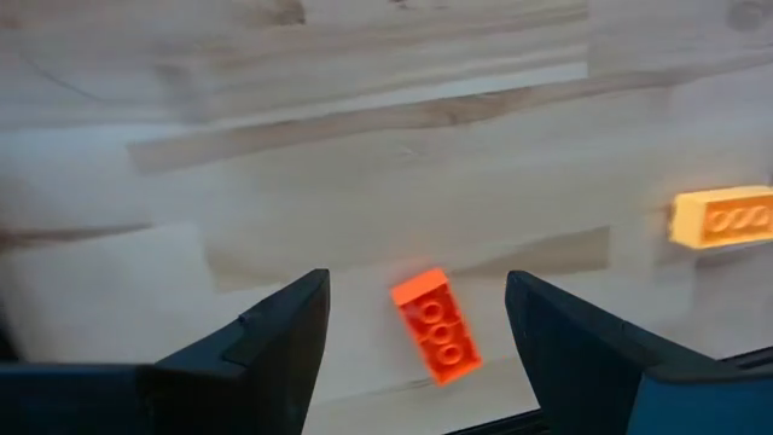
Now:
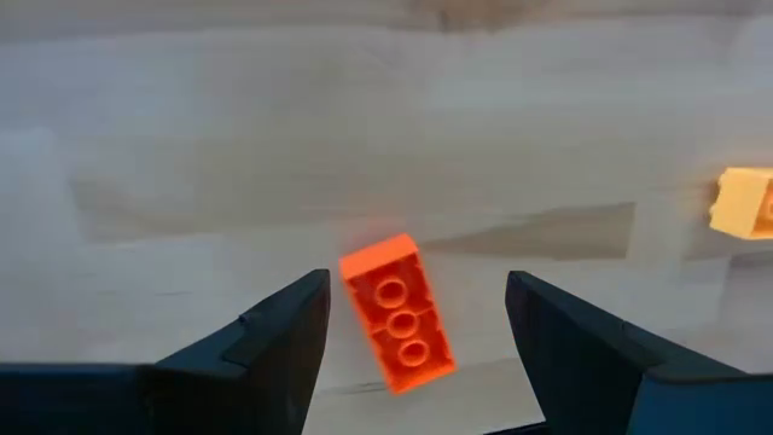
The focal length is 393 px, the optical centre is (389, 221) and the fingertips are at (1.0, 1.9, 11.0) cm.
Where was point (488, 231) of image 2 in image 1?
[499, 259]
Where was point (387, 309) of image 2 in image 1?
[429, 324]
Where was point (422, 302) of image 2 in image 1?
[452, 317]
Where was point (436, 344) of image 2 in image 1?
[466, 347]
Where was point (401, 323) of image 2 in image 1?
[440, 333]
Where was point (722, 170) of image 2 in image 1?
[673, 197]
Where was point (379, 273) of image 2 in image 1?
[422, 299]
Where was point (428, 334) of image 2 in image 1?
[459, 339]
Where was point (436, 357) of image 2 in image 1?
[467, 356]
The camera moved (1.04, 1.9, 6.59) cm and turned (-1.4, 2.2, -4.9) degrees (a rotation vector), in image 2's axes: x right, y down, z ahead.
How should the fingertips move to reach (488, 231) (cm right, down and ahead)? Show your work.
Match in image 1: (499, 259)
Lens distortion: small
With the camera's turn undone = (499, 259) rotated by (1.4, -2.2, 4.9) degrees = (479, 258)
Parallax in y = 258 - 231 = 27 px
Pixels from centre = 258 - 221 = 37 px
Depth = (focal length * move down - pixels from centre * move ahead) / parallax = (393 * 1.9 - 37 * 6.59) / 27 = (746.7 - 243.83) / 27 = 502.87 / 27 = 18.6 cm
Right of the camera = (x - centre x) * depth / focal length = (488 - 389) * 18.6 / 393 = 4.7 cm
Down from the camera = (y - centre y) * depth / focal length = (231 - 221) * 18.6 / 393 = 0.5 cm
From the fingertips = (right, down, depth) - fingertips = (4.7, 0.5, 18.6) - (1.0, 1.9, 11.0) = (3.7, -1.4, 7.6) cm
Is that point where the fingertips would close? no
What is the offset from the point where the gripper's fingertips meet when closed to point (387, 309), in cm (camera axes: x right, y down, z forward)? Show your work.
Match in image 1: (429, 324)
Lens distortion: small
With the camera's turn undone = (429, 324) rotated by (1.4, -2.2, 4.9) degrees = (405, 316)
Parallax in x = 405 - 387 = 18 px
Pixels from centre = 405 - 389 = 16 px
Depth = (focal length * move right - pixels from centre * move ahead) / parallax = (393 * 1.04 - 16 * 6.59) / 18 = (408.72 - 105.44) / 18 = 303.28 / 18 = 16.8 cm
Right of the camera = (x - centre x) * depth / focal length = (387 - 389) * 16.8 / 393 = -0.1 cm
Down from the camera = (y - centre y) * depth / focal length = (309 - 221) * 16.8 / 393 = 3.8 cm
From the fingertips = (right, down, depth) - fingertips = (-0.1, 3.8, 16.8) - (1.0, 1.9, 11.0) = (-1.1, 1.9, 5.8) cm
Is that point where the fingertips would close? no
